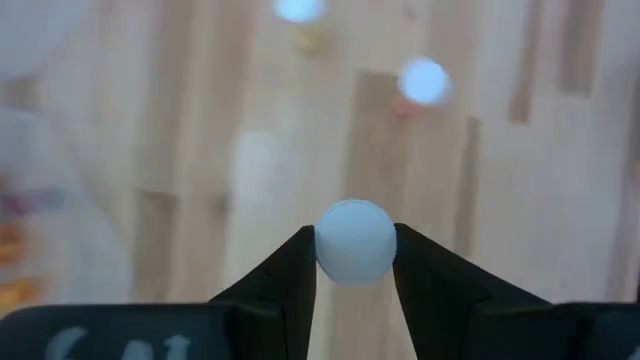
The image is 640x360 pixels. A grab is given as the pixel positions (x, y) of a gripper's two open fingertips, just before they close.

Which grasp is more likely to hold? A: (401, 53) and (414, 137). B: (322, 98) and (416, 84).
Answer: A

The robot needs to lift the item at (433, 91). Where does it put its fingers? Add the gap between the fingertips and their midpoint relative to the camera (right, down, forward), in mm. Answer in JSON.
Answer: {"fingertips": [[386, 72], [437, 119]], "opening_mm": 47, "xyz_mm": [61, -60, 222]}

